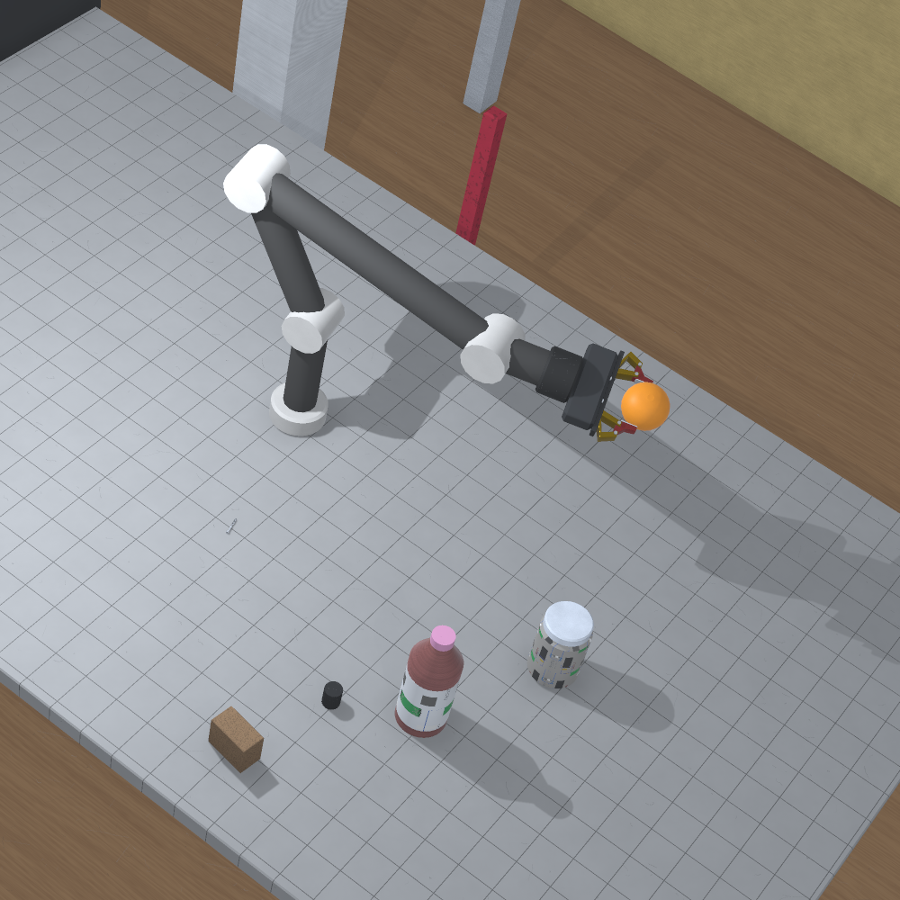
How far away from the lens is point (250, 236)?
3.087m

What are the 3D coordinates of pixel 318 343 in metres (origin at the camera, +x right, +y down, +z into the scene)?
(-0.179, -0.145, 2.685)

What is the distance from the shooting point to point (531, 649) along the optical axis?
260.7 centimetres

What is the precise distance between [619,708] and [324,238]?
2.385 feet

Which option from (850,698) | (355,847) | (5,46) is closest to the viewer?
(355,847)

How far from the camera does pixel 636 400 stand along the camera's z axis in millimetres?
2522

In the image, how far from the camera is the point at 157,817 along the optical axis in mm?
3373

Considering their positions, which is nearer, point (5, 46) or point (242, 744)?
point (242, 744)

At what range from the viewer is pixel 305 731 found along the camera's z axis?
8.219ft

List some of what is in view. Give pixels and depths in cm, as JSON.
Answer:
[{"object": "cap", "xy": [332, 695], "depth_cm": 251.3}, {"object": "bottle", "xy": [429, 684], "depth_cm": 244.1}]

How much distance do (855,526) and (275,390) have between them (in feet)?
2.849

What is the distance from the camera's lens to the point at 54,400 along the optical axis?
2796mm

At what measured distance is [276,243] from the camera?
102.79 inches

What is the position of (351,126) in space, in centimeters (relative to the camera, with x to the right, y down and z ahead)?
(-23.2, -76.3, 466.6)

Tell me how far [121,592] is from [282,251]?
49.6cm

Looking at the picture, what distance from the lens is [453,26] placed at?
4.991 meters

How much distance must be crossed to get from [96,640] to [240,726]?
0.798ft

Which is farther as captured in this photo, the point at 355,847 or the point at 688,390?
the point at 688,390
